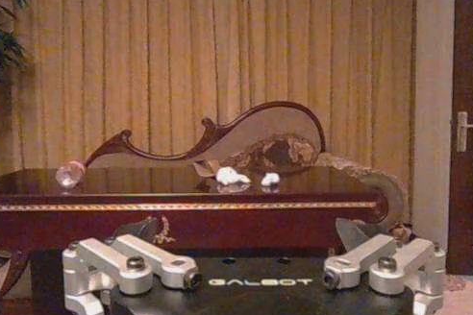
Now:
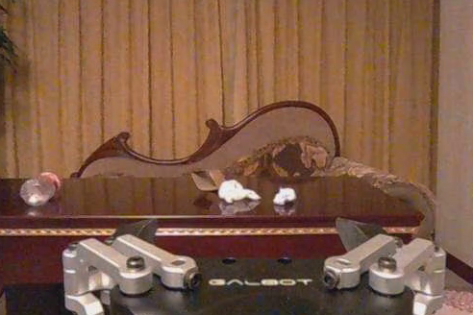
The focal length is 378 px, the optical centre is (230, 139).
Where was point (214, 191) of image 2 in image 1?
[212, 177]
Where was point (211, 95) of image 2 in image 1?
[207, 96]
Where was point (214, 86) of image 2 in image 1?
[209, 88]
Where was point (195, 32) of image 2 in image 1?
[191, 37]
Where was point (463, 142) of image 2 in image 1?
[436, 139]
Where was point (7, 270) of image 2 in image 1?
[47, 238]
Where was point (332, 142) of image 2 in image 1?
[317, 139]
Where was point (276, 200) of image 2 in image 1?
[263, 182]
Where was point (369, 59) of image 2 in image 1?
[353, 62]
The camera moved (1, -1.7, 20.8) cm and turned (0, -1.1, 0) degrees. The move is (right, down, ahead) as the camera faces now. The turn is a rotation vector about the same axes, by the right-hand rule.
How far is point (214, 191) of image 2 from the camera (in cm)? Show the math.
In image 1: (212, 177)
Lens distortion: small
With the camera's turn undone = (212, 177) rotated by (0, 1.1, 0) degrees = (219, 177)
Disparity in y = 177 − 191 = -14 px
Pixels from centre = 177 − 139 = 38 px
Depth = (focal length × move down − pixels from centre × move ahead) ÷ disparity = (378 × (-1.7) − 38 × 20.8) ÷ (-14) = (-642.6 − 790.4) ÷ (-14) = -1433 ÷ (-14) = 102.4 cm
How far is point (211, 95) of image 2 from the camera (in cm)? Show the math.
In image 1: (207, 96)
Lens distortion: small
With the camera's turn undone = (207, 96) rotated by (0, 1.1, 0) degrees = (214, 96)
Disparity in x = 214 − 211 = 3 px, too small to triangulate
Estimated depth ≈ 288.4 cm
